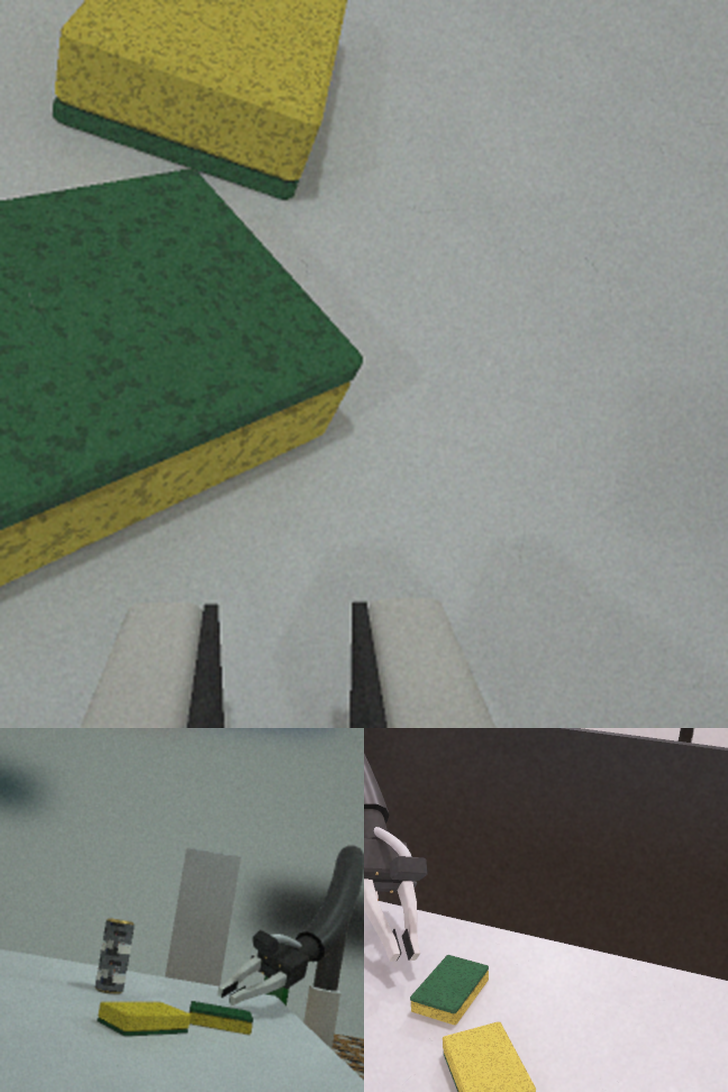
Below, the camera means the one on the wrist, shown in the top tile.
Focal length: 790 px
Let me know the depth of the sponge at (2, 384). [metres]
0.118 metres

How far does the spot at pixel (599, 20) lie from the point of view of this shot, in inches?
17.4 inches

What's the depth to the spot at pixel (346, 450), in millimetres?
169 millimetres

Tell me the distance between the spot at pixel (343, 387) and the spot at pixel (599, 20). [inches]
14.4 inches

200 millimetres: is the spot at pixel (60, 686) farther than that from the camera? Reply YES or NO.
NO

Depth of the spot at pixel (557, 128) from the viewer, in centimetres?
32.3 centimetres

